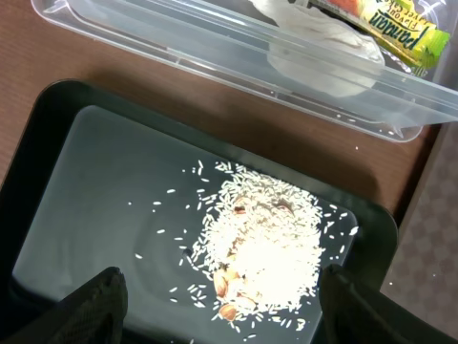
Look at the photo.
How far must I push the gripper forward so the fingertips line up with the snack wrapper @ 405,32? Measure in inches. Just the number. 7.7
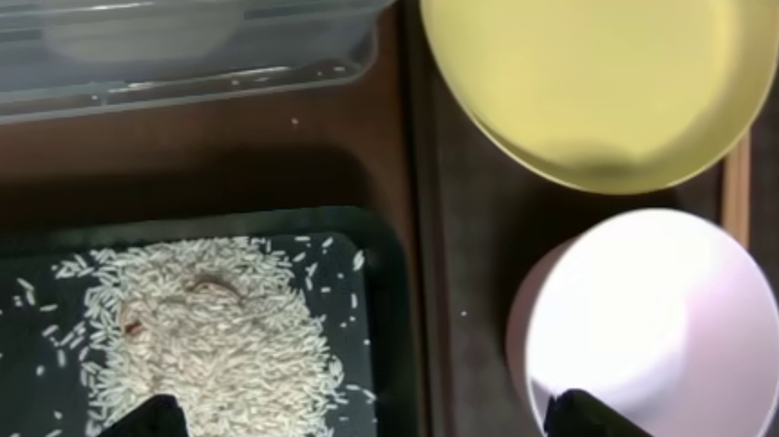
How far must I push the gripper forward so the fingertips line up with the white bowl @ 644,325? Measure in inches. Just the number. 6.4
